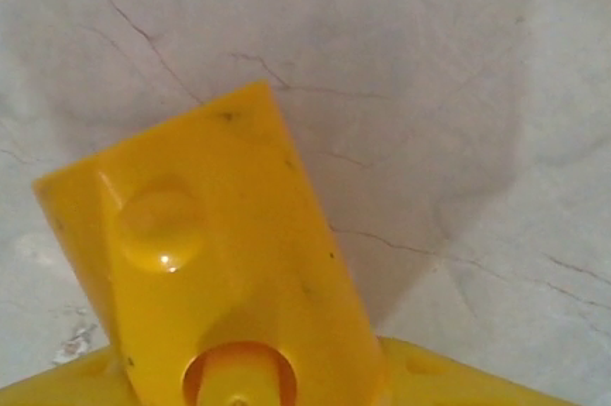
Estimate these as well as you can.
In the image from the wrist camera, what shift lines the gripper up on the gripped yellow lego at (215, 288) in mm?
left: 6, up: 28
